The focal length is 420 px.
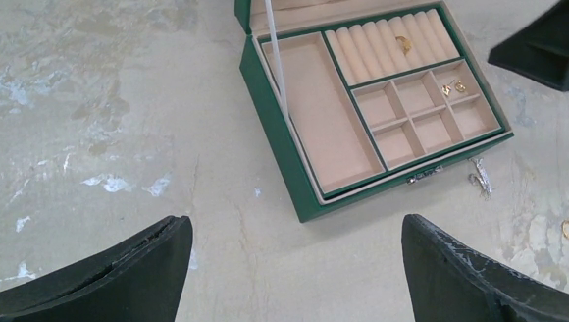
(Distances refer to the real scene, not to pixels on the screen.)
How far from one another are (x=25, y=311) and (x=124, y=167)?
1.074 feet

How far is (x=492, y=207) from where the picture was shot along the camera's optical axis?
17.59 inches

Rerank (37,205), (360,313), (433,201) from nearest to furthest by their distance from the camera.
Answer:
(37,205) < (360,313) < (433,201)

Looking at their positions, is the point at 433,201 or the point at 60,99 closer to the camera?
the point at 60,99

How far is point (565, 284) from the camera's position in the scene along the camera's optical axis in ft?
1.433

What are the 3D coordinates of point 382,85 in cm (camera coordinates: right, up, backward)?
(9.5, 7.3, -40.0)

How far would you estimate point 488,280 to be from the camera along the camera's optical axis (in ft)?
0.275

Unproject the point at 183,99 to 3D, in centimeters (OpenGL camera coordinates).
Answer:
(-9.5, 5.9, -41.2)

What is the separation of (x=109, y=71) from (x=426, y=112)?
303 mm

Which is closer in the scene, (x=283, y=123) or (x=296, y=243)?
(x=283, y=123)

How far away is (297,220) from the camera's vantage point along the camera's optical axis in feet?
1.307

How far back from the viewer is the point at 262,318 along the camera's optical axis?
36.5cm

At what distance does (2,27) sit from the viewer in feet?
1.302

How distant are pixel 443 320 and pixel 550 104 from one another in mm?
525

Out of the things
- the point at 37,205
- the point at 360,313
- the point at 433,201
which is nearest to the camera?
the point at 37,205

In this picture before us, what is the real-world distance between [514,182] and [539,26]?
223 mm

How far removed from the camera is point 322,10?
40.6cm

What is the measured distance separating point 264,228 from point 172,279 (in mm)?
260

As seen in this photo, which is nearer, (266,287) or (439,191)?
(266,287)

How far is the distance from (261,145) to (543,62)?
0.824 feet

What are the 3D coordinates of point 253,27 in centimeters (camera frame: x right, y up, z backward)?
(-2.7, 12.0, -38.2)

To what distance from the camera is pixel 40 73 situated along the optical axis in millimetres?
391

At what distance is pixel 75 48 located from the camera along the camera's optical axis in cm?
40.5
